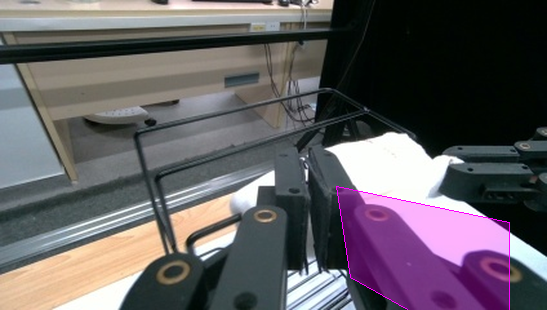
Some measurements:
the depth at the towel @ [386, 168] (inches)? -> 6.9
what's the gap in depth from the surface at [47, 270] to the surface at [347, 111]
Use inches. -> 46.3
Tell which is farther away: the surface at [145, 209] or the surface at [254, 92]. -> surface at [254, 92]
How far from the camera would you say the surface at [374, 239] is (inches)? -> 2.4
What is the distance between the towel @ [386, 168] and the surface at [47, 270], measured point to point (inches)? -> 18.6
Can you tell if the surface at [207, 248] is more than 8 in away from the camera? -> yes
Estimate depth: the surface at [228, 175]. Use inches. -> 58.0
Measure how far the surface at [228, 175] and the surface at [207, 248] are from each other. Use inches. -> 41.5
